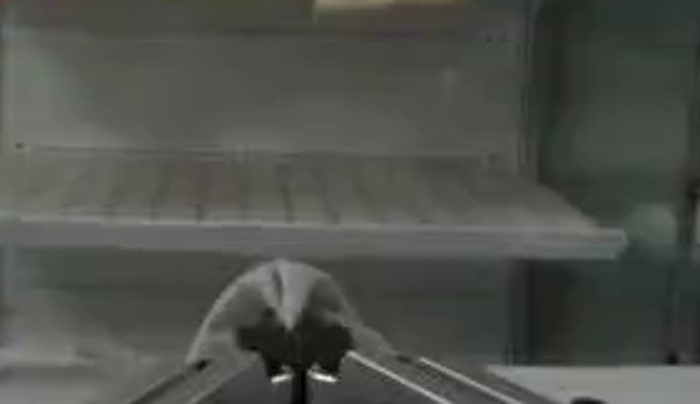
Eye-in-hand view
Operator: Give me the depth of point (153, 315). In metres, please.
Robot: 1.38 m or so.
Operator: Give me the depth of point (432, 312). In metres, please.
Robot: 1.44 m or so.
Operator: Give me the depth of point (374, 23). In metres, please.
Robot: 1.36 m or so.
Operator: Give me the depth of point (36, 73). In metres, please.
Robot: 1.30 m or so.
Operator: Give me the depth of point (350, 215). In metres, please.
Robot: 1.07 m or so.
Operator: Give me the depth of point (604, 125). In metres, please.
Robot: 1.19 m or so.
